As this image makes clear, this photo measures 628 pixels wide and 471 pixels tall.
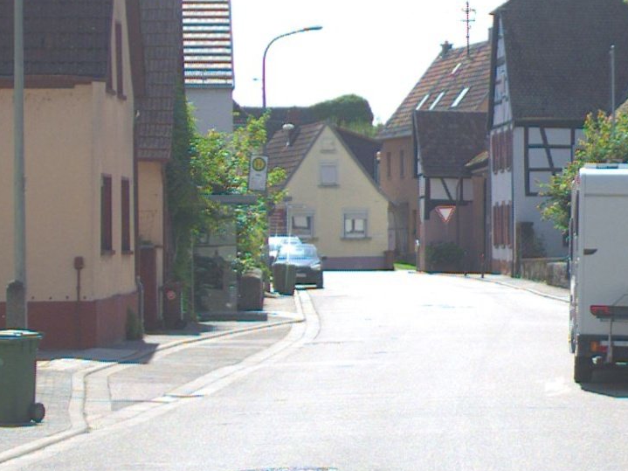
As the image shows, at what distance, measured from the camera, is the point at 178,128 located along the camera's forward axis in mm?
60984

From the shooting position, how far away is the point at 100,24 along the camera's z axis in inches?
1971

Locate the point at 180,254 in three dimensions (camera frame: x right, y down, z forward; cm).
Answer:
(-267, 38, 6004)

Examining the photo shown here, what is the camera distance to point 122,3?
50.5 m

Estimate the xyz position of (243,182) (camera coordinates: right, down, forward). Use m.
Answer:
(-1.71, -1.28, 72.28)

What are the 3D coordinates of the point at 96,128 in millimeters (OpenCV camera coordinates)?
(-3580, -1740, 49642)

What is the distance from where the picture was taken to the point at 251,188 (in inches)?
2849

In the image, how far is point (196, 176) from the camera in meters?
61.2

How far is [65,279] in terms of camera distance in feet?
163

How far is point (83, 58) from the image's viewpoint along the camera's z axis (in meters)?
49.5

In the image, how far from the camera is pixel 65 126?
49.6 m

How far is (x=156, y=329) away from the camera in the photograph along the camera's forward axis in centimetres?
5413

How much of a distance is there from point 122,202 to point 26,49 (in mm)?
2958

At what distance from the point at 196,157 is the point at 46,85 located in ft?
59.2
